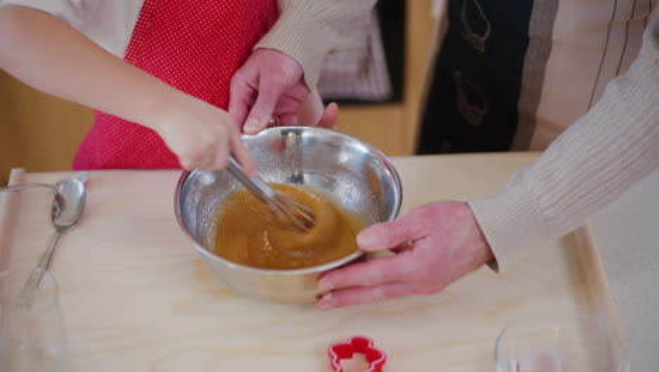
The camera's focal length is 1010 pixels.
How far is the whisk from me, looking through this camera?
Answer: about 103.9 centimeters
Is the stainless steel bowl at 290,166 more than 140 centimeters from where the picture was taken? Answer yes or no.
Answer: no
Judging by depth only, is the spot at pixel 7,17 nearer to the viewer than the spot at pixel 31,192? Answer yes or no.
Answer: yes
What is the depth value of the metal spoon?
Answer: about 107.9 centimeters
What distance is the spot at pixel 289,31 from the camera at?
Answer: about 118.1 centimeters
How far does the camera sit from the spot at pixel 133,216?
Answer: about 110.1 centimeters
